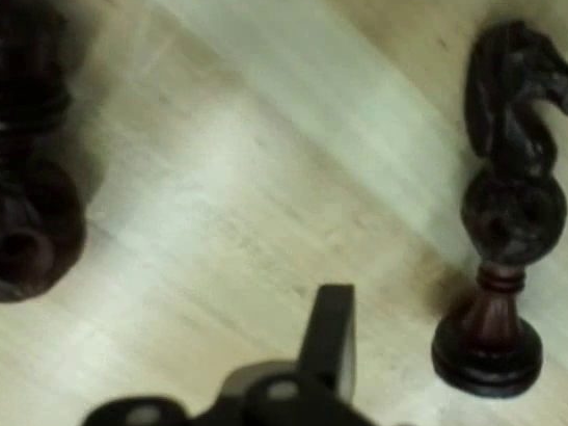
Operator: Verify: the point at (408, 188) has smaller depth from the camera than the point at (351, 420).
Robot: no
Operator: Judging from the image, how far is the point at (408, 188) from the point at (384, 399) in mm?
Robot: 72 millimetres
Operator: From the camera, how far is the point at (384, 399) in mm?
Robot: 225 millimetres
